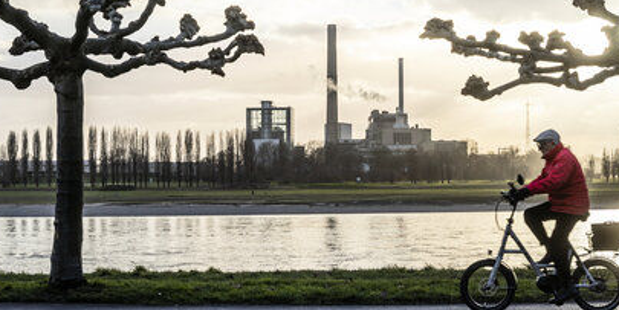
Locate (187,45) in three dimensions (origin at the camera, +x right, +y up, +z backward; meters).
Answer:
(-2.07, 1.87, -15.80)

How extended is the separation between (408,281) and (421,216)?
38.6m

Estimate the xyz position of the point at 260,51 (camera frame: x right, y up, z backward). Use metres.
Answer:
(-0.85, 1.83, -16.21)

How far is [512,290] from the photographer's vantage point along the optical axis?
1142cm

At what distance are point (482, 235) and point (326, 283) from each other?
21.3 metres

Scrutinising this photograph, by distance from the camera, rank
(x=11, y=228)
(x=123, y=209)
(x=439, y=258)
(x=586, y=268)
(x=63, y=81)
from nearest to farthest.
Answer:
(x=586, y=268)
(x=63, y=81)
(x=439, y=258)
(x=11, y=228)
(x=123, y=209)

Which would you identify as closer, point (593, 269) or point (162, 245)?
point (593, 269)

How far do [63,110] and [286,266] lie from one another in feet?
30.8

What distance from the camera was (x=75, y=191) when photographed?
14661mm

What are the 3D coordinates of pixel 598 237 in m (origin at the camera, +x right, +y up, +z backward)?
(3.80, -1.09, -11.86)

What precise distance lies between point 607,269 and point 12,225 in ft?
132

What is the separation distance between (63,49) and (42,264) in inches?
430

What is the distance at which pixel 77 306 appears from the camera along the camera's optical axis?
41.6 feet

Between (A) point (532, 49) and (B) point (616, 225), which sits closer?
(B) point (616, 225)

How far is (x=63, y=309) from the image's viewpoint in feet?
40.5

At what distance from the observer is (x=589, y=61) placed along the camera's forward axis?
589 inches

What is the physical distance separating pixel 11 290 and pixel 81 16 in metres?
4.17

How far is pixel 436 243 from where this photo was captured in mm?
30689

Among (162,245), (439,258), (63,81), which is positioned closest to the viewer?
(63,81)

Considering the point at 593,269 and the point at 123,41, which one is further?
the point at 123,41

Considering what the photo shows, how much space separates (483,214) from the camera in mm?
54341

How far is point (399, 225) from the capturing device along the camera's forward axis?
142ft

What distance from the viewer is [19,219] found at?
5419 centimetres
